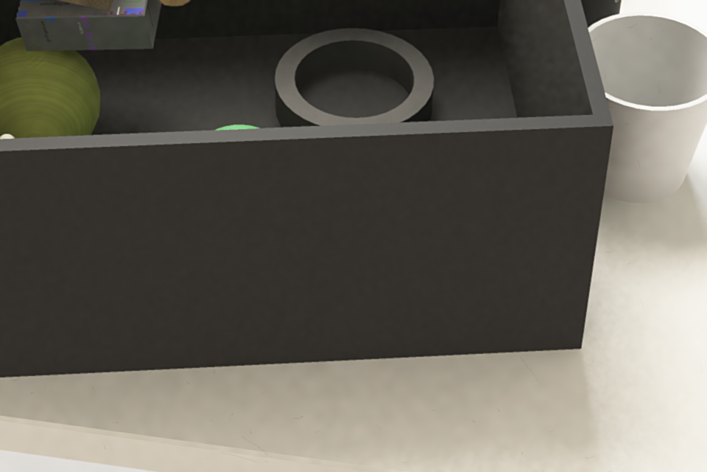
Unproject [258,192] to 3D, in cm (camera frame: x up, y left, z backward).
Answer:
(2.2, 5.0, -108.3)

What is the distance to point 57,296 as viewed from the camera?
1124mm

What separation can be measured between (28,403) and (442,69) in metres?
0.375

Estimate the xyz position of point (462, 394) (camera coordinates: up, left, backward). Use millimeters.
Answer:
(-89, -61, -1164)

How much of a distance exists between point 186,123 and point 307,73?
0.087 meters

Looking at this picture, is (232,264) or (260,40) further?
(260,40)

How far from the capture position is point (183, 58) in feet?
4.472

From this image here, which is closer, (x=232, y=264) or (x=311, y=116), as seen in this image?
(x=232, y=264)

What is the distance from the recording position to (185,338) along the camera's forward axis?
1.156m

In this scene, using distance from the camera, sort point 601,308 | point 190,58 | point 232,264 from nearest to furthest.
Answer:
point 232,264
point 601,308
point 190,58

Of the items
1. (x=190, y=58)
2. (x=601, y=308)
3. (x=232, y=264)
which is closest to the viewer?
(x=232, y=264)

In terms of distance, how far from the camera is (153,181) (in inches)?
42.18

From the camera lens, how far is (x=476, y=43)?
1.380 m

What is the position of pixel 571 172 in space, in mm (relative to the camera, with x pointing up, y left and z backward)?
(33, -114, -1092)

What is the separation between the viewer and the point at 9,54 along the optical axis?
1.243m

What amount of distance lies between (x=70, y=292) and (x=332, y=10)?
13.29 inches

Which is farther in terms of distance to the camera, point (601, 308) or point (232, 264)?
point (601, 308)

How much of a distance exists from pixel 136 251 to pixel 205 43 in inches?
11.87

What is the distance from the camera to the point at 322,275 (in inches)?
44.49

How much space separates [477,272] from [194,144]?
183 millimetres

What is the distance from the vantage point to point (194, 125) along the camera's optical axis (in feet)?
4.318

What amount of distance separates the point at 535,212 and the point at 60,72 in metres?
0.313

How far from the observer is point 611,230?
1261 mm
